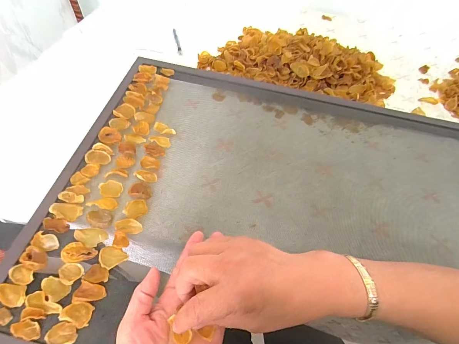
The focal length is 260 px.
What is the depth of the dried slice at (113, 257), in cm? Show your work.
Opposite edges: (100, 263), (122, 249)
Real size ≈ 3.3 cm
Size in the image = √((122 − 100)² + (263 − 249)²) = 26 px
Depth = focal length × real size / size in the image = 260 × 3.3 / 26 = 33.0 cm
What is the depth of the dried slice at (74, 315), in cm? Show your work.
Opposite edges: (60, 312), (88, 324)
Real size ≈ 3.3 cm
Size in the image = √((88 − 60)² + (324 − 312)²) = 30 px
Depth = focal length × real size / size in the image = 260 × 3.3 / 30 = 28.6 cm
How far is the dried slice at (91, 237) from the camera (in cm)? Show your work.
Opposite edges: (74, 237), (108, 237)
Real size ≈ 4.4 cm
Size in the image = 108 − 74 = 34 px
Depth = focal length × real size / size in the image = 260 × 4.4 / 34 = 33.6 cm
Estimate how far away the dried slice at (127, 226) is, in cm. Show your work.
Opposite edges: (115, 224), (142, 228)
Real size ≈ 3.7 cm
Size in the image = √((142 − 115)² + (228 − 224)²) = 27 px
Depth = focal length × real size / size in the image = 260 × 3.7 / 27 = 35.6 cm
